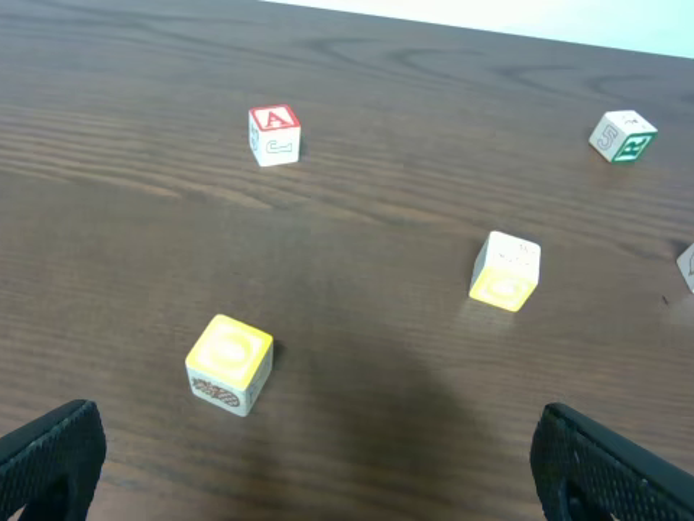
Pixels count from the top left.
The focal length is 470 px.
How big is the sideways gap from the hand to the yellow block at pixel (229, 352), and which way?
Maybe 37 mm left.
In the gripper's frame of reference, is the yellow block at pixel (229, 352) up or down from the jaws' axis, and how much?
The gripper should go 55 mm down.
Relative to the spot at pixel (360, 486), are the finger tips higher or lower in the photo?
The finger tips are higher in the photo.
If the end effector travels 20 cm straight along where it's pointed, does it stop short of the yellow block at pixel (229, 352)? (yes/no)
No.
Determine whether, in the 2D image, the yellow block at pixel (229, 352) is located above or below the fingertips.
In the 2D image, the yellow block at pixel (229, 352) is above the fingertips.
